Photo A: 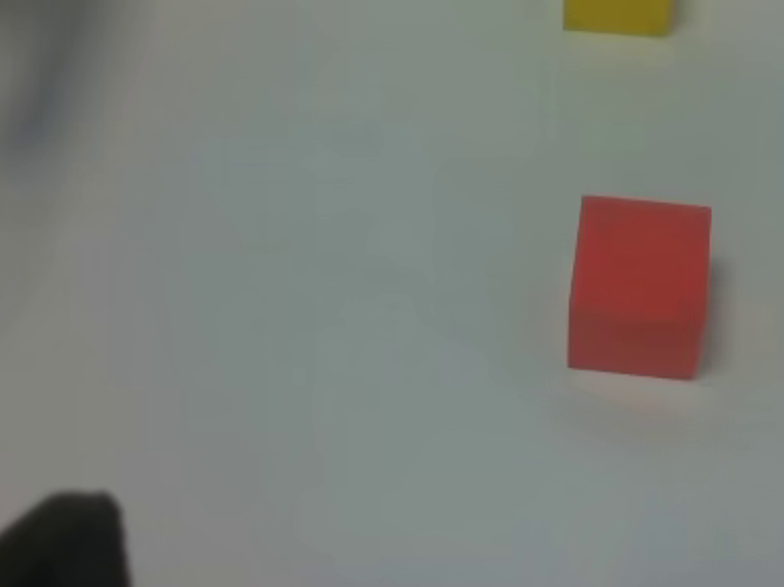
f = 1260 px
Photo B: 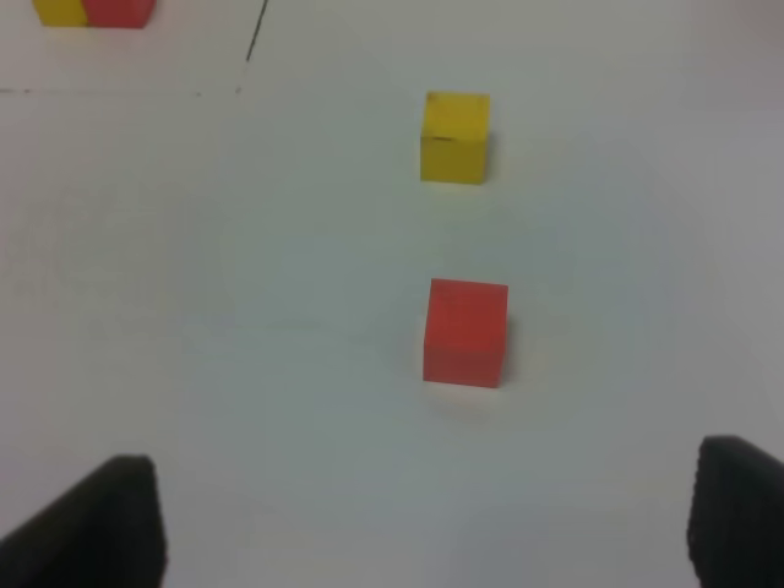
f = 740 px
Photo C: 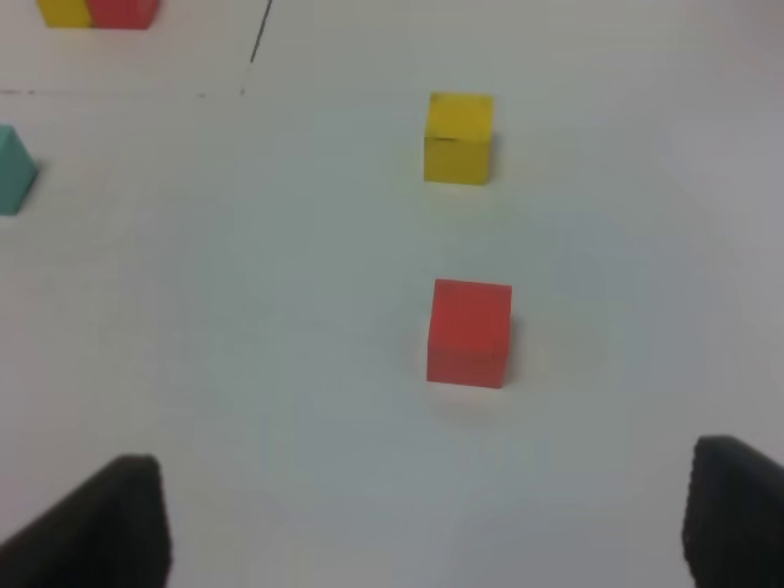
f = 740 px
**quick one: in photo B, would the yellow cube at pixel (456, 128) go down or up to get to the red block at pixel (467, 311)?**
down

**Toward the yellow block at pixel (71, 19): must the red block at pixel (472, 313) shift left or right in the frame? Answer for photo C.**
left

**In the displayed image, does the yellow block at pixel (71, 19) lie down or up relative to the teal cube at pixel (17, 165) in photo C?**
up

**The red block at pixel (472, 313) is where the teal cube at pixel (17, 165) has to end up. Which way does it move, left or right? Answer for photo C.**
right

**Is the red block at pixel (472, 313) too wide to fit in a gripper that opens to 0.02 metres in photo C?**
yes

